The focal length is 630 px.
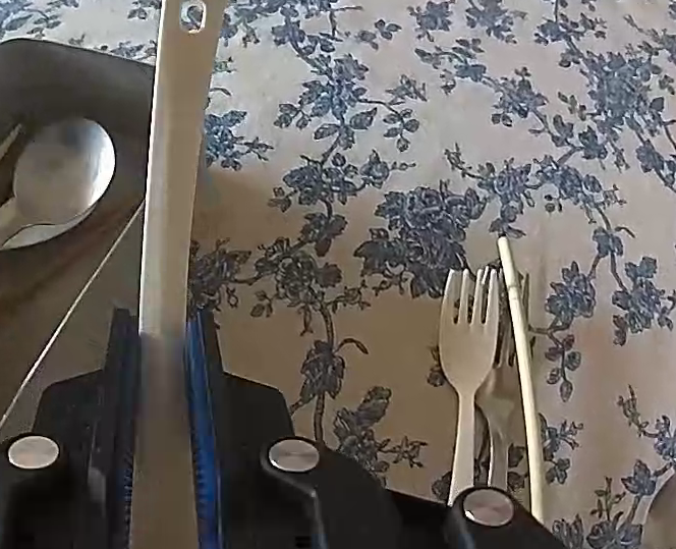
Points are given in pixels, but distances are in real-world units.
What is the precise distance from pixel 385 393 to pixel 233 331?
0.218ft

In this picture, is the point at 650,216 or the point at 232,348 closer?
the point at 232,348

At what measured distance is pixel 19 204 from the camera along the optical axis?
10.03 inches

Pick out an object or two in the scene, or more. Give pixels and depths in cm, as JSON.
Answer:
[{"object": "blue-flowered tablecloth", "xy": [470, 60], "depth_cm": 36.5}, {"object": "pale chopstick", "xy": [522, 364], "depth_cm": 24.0}, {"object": "white ladle", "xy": [181, 143], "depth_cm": 13.4}, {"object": "white fork", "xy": [465, 346], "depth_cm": 25.4}]

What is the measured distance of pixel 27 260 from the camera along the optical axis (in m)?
0.254

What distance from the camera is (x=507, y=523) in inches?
3.00

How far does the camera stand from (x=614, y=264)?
0.295m

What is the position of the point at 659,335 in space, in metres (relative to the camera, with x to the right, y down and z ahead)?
(0.158, 0.034, 0.276)

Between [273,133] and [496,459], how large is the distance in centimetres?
19.0

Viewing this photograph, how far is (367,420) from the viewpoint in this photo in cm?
24.0

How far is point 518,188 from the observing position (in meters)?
0.313

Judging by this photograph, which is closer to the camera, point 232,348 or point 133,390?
point 133,390

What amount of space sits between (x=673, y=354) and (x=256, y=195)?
0.719 ft

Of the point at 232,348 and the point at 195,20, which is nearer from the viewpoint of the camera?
the point at 195,20

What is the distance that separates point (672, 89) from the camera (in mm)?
381

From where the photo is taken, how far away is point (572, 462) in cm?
24.0

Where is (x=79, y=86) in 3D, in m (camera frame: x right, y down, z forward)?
(-0.122, -0.090, 0.272)
